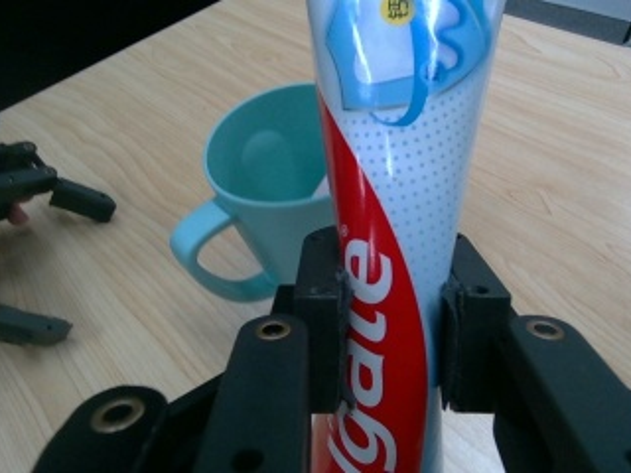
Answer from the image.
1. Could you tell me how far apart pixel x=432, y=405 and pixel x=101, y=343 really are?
9.4 inches.
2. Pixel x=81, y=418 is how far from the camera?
2.2 inches.
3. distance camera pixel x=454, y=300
3.0 inches.
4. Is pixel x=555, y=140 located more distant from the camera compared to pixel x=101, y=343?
Yes.
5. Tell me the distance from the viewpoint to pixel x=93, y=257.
12.3 inches.
